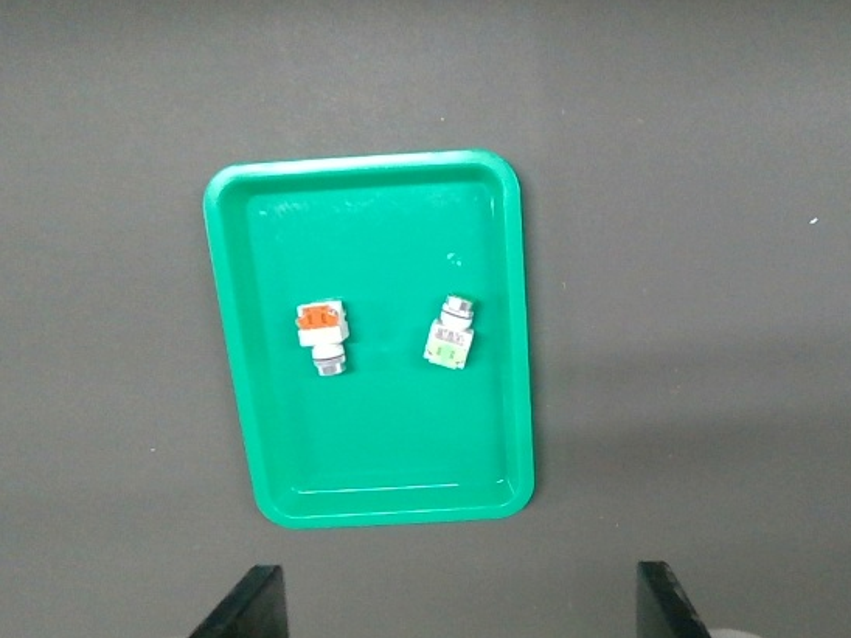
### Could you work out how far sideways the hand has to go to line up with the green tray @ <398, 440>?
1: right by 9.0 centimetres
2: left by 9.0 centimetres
2

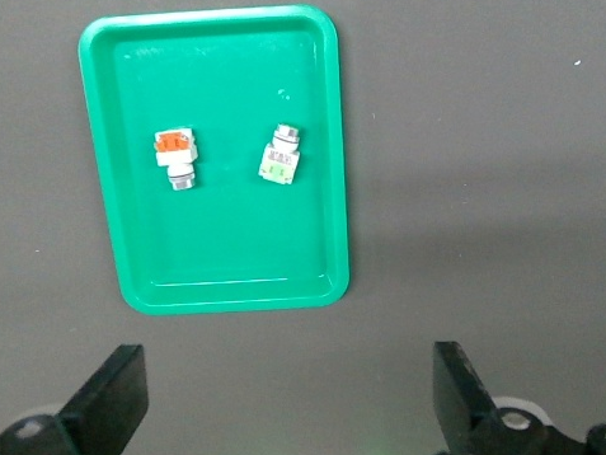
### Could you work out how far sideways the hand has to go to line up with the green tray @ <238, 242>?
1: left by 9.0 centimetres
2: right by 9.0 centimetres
1

